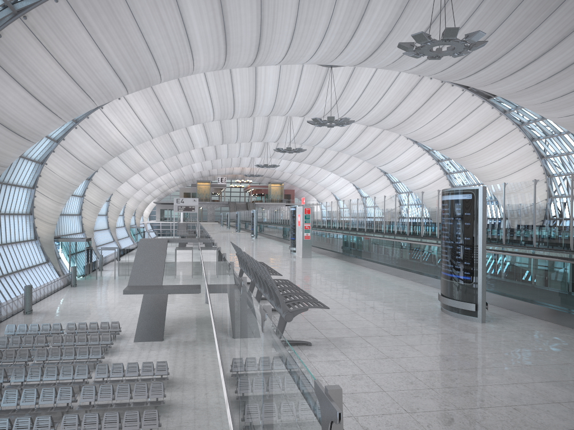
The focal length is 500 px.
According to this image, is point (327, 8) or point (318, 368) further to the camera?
point (327, 8)

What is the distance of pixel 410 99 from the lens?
152ft

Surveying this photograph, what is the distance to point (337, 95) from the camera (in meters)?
46.1

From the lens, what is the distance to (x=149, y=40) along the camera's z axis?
84.4 ft

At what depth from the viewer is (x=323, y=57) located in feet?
107

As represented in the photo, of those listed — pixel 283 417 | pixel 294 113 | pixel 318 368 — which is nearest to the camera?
pixel 283 417

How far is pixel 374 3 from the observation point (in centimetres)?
2663

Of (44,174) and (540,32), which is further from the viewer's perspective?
(44,174)

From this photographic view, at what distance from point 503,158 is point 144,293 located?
132ft

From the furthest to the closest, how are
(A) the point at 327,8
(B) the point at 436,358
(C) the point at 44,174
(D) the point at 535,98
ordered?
1. (C) the point at 44,174
2. (D) the point at 535,98
3. (A) the point at 327,8
4. (B) the point at 436,358

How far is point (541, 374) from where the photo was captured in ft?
15.0

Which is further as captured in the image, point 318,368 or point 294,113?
point 294,113

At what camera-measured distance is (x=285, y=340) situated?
152cm

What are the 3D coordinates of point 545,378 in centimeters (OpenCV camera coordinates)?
(232, 147, 446)

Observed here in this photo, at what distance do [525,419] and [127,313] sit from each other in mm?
31667

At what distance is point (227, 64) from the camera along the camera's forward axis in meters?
31.4

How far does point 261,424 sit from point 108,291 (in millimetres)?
42933

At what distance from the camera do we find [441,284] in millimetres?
7645

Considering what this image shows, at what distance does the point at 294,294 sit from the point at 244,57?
26.6 metres

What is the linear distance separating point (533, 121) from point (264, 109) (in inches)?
973

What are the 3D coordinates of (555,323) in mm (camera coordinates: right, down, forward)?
(3683, 1489, 6826)

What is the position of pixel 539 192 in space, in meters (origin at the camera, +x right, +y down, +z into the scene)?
(4.85, -0.44, 9.54)

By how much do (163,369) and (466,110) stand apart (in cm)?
3858
